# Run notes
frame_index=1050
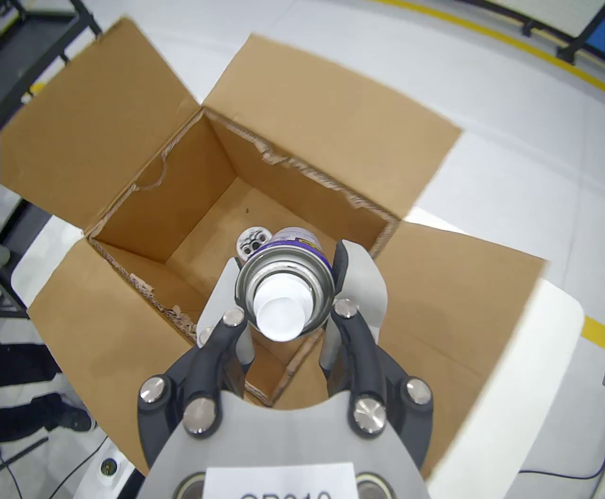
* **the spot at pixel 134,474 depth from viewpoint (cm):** 50.4
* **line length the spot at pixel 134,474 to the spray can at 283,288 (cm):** 79.3
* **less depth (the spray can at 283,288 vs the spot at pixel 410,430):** spot at pixel 410,430
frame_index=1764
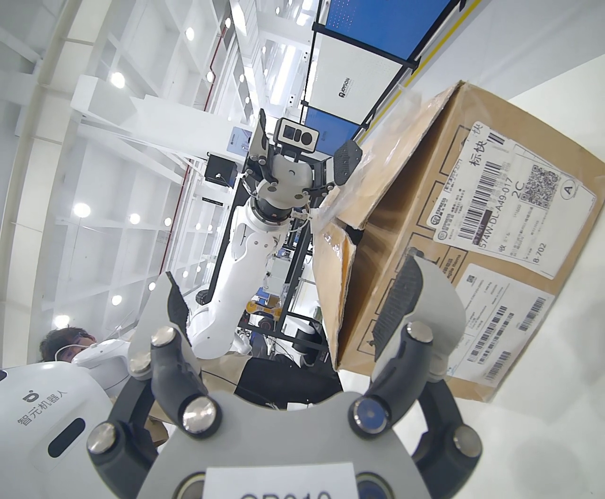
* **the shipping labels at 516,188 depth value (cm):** 16.2
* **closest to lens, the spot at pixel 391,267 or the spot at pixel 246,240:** spot at pixel 391,267
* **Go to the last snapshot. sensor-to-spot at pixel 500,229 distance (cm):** 16.9
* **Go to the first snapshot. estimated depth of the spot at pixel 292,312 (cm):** 8.3
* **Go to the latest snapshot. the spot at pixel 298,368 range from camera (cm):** 104.0
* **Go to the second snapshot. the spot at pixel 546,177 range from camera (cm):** 15.9
